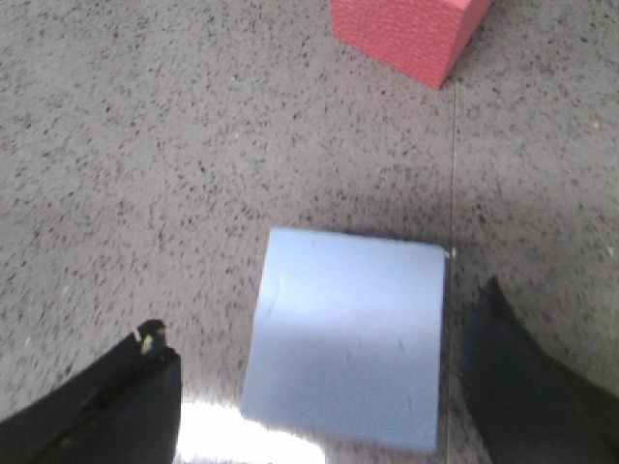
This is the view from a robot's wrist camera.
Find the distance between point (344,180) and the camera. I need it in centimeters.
Roughly 22.4 centimeters.
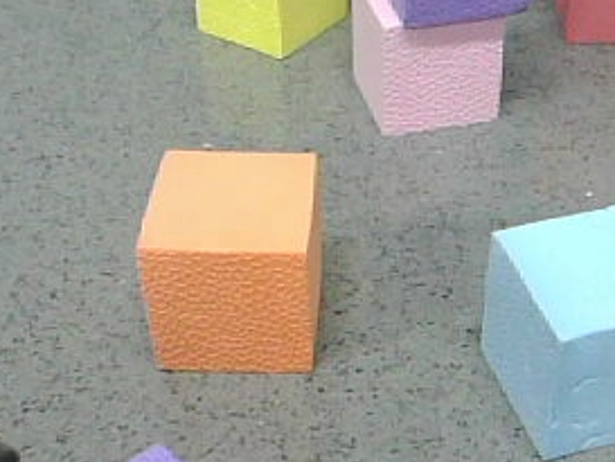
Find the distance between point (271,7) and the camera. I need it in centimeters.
Roughly 58.8 centimeters.
